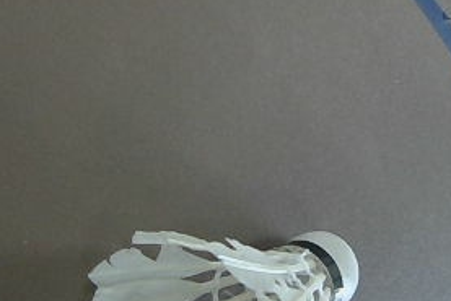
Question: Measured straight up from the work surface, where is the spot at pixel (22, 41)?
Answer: ~0.0 cm.

